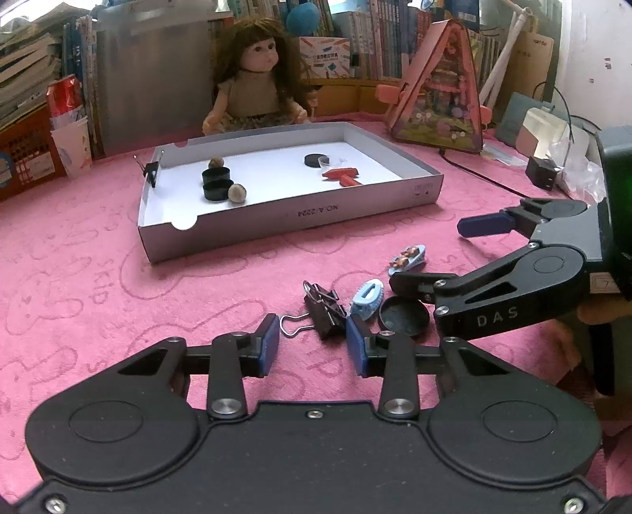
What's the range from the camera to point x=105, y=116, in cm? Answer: Approx. 40.3 cm.
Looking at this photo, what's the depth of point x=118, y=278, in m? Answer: Approx. 0.198 m.
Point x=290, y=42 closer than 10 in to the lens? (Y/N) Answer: N.
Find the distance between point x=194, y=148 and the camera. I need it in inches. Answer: Approx. 14.8 in.
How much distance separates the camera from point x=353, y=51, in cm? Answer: Approx. 54.2 cm.
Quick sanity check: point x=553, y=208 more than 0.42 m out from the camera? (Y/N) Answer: N.
